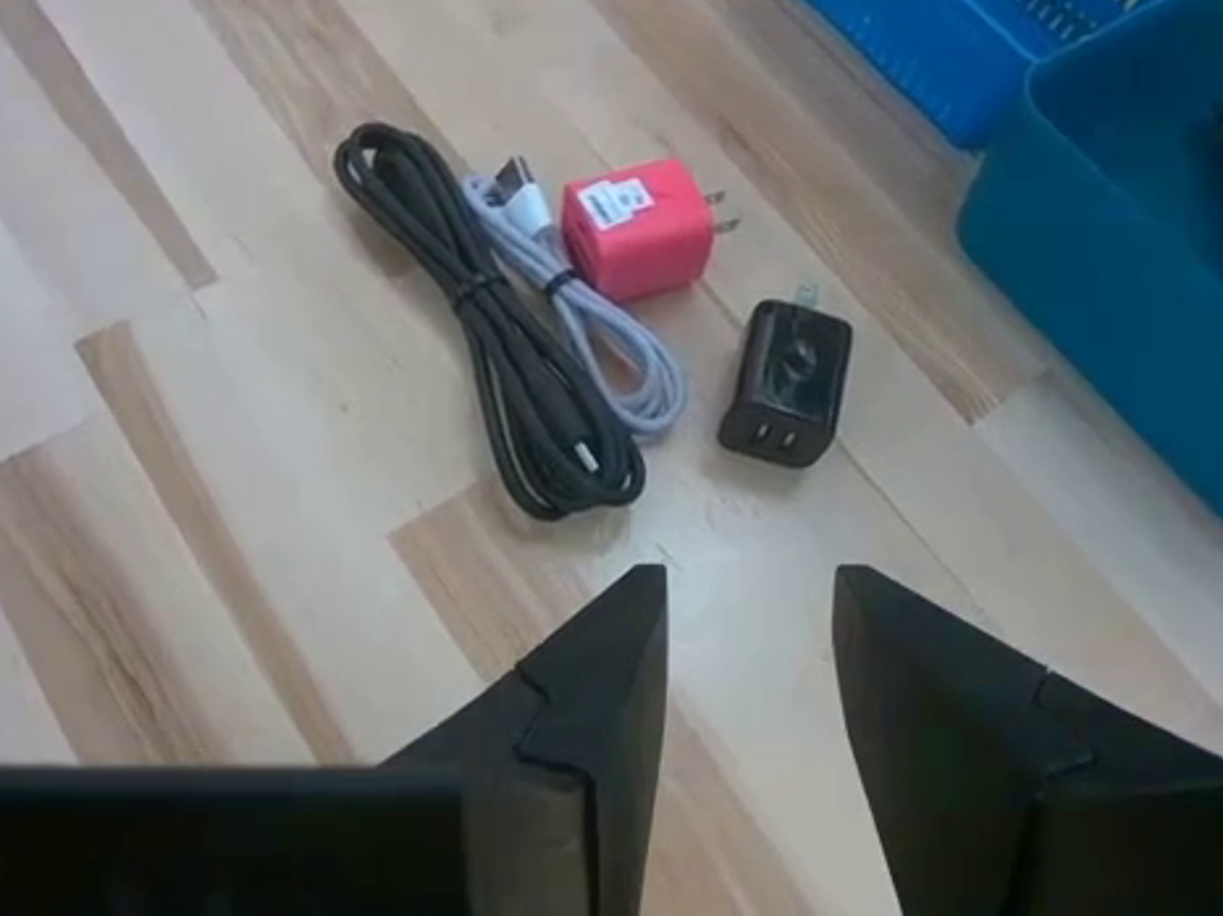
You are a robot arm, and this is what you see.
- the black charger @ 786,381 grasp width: 0.03 m
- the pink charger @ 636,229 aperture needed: 0.05 m
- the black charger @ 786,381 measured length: 0.05 m
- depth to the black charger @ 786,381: 0.25 m
